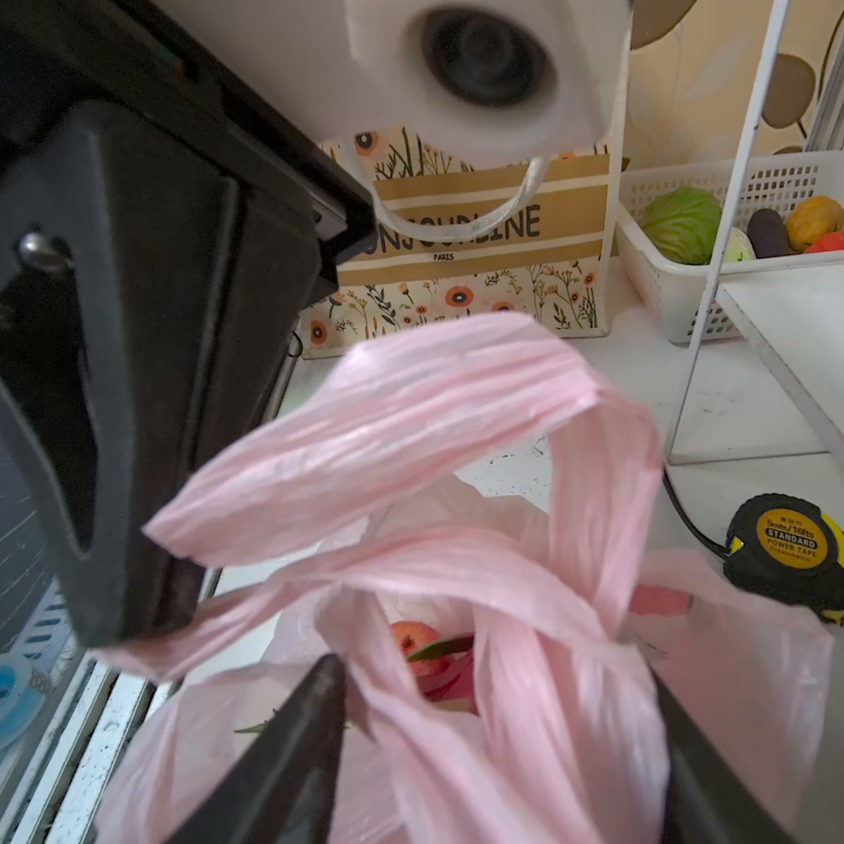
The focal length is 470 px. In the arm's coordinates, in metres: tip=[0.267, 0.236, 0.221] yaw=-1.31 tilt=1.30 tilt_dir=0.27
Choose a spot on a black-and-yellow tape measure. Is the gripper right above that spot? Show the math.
Black-and-yellow tape measure: at (790, 555)
Spot straight below the gripper: (473, 679)
Offset right in the image ~ 0.199 m
Offset up in the image ~ 0.128 m
Image right, in the arm's axes = (cos(yaw), sin(yaw)) = (cos(-1.31), sin(-1.31)) = (0.258, -0.966)
Image up, in the arm's axes = (-sin(yaw), cos(yaw)) = (0.966, 0.258)
Move = offset right * image right + offset up * image up = 0.199 * (0.258, -0.966) + 0.128 * (0.966, 0.258) = (0.175, -0.159) m
New position = tip + move = (0.267, 0.236) + (0.175, -0.159) = (0.442, 0.077) m
Length of the move = sqrt(0.175**2 + (-0.159)**2) = 0.236 m
Lined up (within 0.02 m)? 0.236 >= 0.02, so no
